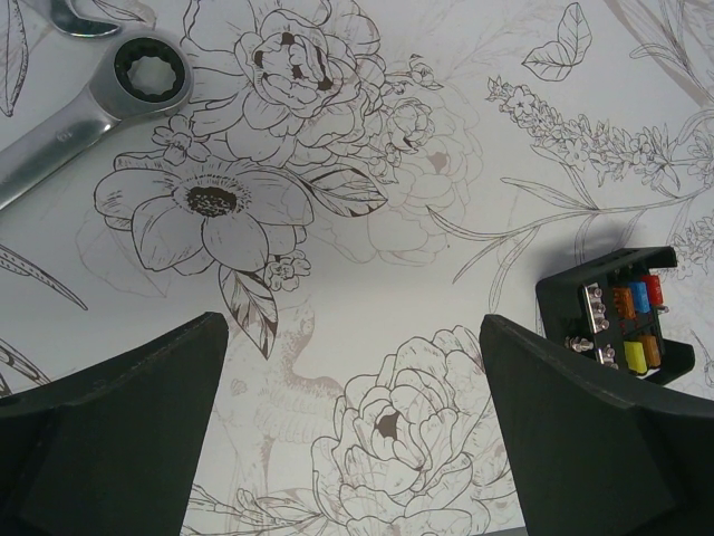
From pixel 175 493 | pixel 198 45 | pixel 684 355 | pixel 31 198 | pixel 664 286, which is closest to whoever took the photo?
pixel 175 493

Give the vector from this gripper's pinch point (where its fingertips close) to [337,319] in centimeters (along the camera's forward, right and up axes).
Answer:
(8.5, -0.5, -0.9)

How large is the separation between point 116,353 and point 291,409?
8.8 centimetres

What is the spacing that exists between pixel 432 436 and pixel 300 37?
23.3 centimetres

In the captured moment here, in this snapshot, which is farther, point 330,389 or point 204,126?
point 330,389

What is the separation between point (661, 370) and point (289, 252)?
0.851ft

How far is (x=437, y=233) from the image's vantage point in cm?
25.5

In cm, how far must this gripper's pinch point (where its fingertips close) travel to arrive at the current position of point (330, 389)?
9.7

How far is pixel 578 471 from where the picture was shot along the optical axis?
86mm

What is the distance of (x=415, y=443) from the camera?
0.828 feet

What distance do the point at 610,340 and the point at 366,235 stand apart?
0.168 m

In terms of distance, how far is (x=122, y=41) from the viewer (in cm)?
18.9

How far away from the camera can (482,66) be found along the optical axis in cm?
26.4

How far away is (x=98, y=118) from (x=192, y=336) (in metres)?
0.124

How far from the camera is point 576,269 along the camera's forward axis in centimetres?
28.0

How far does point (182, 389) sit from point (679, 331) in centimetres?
36.2

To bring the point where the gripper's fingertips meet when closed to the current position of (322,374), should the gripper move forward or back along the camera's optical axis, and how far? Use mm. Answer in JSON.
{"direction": "forward", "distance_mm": 83}

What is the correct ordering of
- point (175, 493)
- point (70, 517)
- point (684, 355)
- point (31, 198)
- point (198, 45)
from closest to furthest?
point (70, 517) < point (175, 493) < point (31, 198) < point (198, 45) < point (684, 355)

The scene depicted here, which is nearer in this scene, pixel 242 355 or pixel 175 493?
pixel 175 493

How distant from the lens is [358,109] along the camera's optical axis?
0.237 meters

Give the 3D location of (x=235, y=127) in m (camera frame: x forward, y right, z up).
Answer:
(0.215, -0.060, 0.070)

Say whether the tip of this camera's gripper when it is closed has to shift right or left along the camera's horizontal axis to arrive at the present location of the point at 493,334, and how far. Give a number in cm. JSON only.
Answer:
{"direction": "right", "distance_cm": 4.9}

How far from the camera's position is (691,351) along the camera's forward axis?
0.285 metres

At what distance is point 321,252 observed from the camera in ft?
0.760

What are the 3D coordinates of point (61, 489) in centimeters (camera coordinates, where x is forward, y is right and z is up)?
(6.8, -4.6, -3.4)

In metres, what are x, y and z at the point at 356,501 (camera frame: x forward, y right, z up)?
(0.240, -0.001, -0.129)
